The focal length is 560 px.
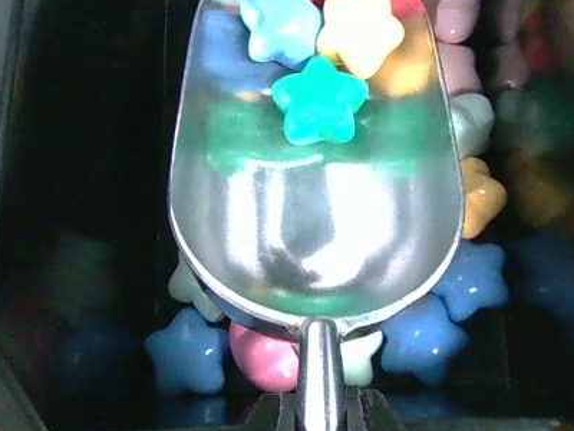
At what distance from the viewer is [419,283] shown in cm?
10.2

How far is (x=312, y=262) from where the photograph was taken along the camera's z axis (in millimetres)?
112

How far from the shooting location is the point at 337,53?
0.14 metres

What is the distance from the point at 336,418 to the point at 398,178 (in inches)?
2.22

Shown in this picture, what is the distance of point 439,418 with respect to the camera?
112 mm

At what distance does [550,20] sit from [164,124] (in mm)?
112

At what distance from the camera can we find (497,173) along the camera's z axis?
0.15 m

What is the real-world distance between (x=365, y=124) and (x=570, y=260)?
0.180 ft

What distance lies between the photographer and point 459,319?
0.477 ft

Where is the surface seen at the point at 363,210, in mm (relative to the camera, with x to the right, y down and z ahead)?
(16, -1, 118)

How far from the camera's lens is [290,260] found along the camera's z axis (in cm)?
11.2

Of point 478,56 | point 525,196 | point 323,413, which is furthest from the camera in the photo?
point 478,56

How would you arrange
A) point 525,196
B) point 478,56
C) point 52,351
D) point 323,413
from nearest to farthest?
1. point 323,413
2. point 52,351
3. point 525,196
4. point 478,56

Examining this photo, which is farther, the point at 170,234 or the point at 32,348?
the point at 170,234

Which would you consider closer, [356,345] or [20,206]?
[20,206]

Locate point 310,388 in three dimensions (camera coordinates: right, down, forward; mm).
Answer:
(4, 26, 85)

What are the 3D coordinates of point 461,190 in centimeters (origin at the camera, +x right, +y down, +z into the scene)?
(3.5, -0.5, 11.2)

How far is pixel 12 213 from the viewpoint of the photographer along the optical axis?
97 millimetres

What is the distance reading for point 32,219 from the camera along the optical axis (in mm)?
103

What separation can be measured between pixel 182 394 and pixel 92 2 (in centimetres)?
9.8

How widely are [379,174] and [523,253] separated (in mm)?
43

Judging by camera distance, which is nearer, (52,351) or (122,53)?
(52,351)
